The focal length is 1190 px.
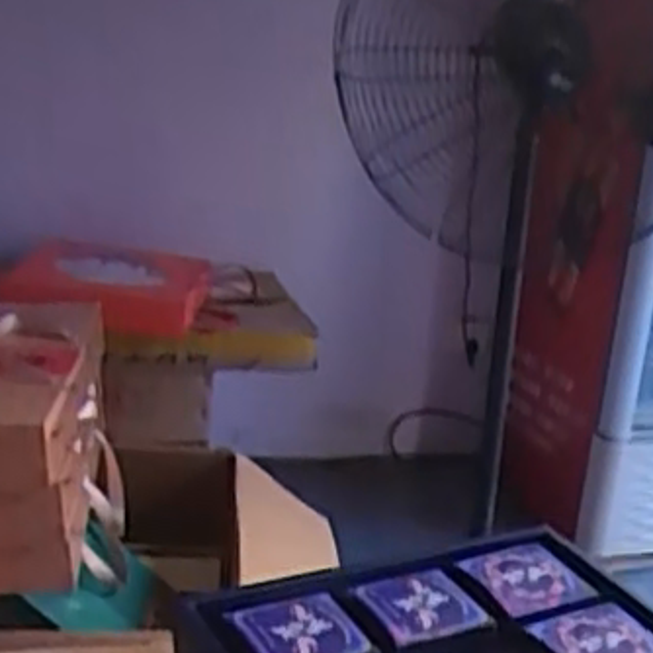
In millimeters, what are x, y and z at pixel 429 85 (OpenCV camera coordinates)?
(164, -380, 1901)

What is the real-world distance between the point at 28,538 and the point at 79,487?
129mm

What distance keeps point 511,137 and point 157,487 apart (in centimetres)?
81.3

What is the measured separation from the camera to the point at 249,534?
195.1 centimetres

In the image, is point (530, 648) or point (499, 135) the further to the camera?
point (499, 135)

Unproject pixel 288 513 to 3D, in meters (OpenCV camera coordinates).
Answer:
(-0.065, 0.321, 2.039)

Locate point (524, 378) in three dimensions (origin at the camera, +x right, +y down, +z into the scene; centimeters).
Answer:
(49.2, 12.8, 292.0)

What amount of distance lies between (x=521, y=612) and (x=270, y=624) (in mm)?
205

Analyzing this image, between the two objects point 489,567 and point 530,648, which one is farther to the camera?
point 489,567

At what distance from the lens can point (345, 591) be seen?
91.4 centimetres

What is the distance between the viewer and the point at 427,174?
2.068 metres

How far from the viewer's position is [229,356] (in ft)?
8.058

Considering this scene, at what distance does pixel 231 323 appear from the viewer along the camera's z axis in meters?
2.592

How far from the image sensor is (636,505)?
2.714 metres

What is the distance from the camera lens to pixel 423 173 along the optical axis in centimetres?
206.1

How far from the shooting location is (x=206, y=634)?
33.97 inches

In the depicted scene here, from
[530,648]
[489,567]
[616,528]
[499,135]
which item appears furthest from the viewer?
[616,528]

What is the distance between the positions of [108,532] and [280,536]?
43.0cm

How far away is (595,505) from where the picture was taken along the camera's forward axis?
2.772 meters

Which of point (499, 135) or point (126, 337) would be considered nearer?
point (499, 135)

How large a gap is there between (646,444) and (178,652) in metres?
1.922

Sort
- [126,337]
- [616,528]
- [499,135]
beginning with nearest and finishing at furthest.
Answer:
[499,135] < [126,337] < [616,528]

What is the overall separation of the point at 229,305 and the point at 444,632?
68.75 inches
